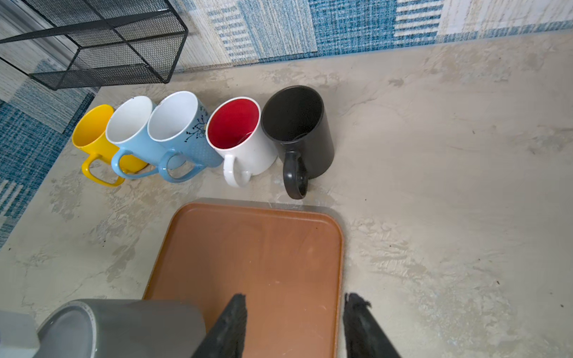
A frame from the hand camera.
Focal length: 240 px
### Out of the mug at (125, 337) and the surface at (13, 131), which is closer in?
The mug at (125, 337), by the look of it.

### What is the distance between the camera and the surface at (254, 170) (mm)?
362 mm.

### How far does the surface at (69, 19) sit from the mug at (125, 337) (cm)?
My estimate is 64.3 cm.

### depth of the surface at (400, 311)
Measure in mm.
About 256 mm from the camera.

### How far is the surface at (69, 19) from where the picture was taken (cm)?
That's 52.4 cm.

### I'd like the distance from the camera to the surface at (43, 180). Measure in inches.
24.0 in from the camera.

